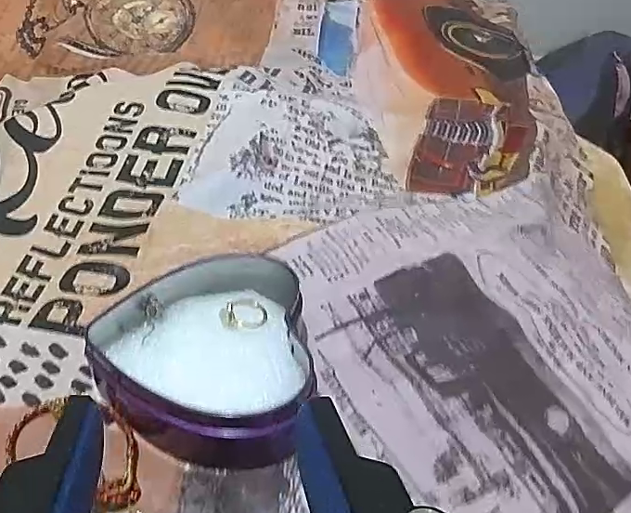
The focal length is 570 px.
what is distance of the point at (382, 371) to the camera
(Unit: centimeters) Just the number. 26.1
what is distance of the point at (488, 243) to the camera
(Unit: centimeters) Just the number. 33.6
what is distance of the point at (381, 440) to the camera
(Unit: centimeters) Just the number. 22.9
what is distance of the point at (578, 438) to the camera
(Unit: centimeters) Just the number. 23.2
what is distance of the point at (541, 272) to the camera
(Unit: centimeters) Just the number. 32.0
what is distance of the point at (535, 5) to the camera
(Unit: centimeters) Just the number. 137.8
